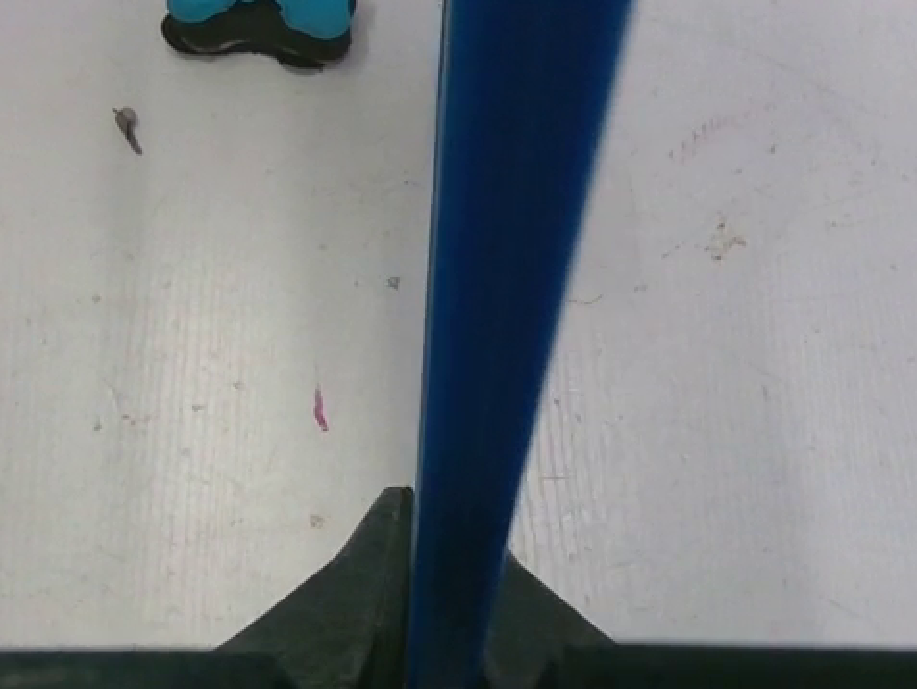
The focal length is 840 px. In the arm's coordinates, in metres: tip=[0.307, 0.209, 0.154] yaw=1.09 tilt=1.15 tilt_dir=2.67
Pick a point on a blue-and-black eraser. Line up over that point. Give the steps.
Blue-and-black eraser: at (256, 2)
Where the gripper would land: (434, 580)
Error right in the picture ≈ -0.072 m
Error up in the picture ≈ 0.223 m
Picture right, in the arm's axes = (cos(yaw), sin(yaw)) = (cos(1.09), sin(1.09)) = (0.462, 0.887)
Picture up, in the arm's axes = (-sin(yaw), cos(yaw)) = (-0.887, 0.462)
Move = error right × picture right + error up × picture up = -0.072 × (0.462, 0.887) + 0.223 × (-0.887, 0.462) = (-0.231, 0.039) m
Goal = tip + move = (0.307, 0.209) + (-0.231, 0.039) = (0.076, 0.248) m
Distance to move = √((-0.231)² + 0.039²) = 0.234 m
Lined up before moving (within 0.02 m)? 0.234 ≥ 0.02, so no
